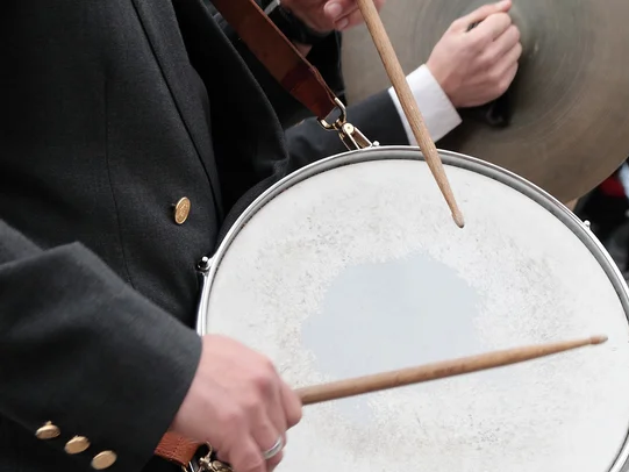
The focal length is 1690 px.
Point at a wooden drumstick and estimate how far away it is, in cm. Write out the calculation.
Pixel: (433, 371)
Opposite edges: (300, 397), (607, 338)
Span in the image = √((607 − 300)² + (397 − 338)²) = 313 px
True span ≈ 22.1 cm
Distance from the camera = focal length × true span / span in the image = 1690 × 22.1 / 313 = 119.3 cm
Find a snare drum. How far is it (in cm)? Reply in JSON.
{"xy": [441, 441], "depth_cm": 137.6}
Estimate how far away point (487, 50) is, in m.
1.731
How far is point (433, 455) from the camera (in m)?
1.369
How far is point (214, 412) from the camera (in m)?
1.111
